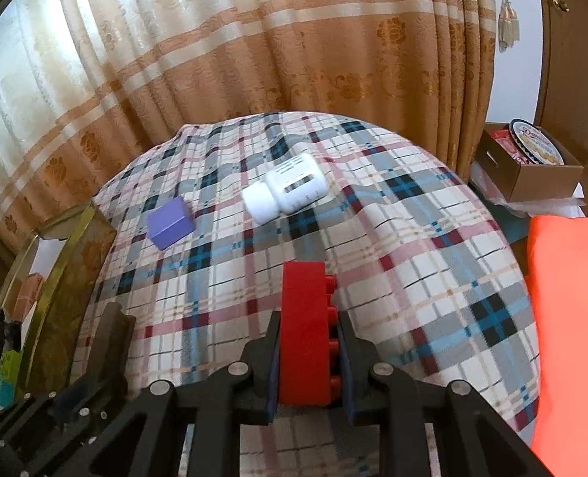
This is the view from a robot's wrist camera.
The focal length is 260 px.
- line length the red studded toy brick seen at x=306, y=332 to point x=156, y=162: 34.0 cm
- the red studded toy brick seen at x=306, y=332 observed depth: 9.5 cm
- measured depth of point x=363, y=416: 6.1 cm
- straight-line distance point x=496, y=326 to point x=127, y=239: 31.2 cm
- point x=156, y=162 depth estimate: 32.5 cm
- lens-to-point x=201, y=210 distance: 22.6 cm
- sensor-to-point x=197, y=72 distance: 41.4 cm
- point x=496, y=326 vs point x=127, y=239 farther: point x=127, y=239
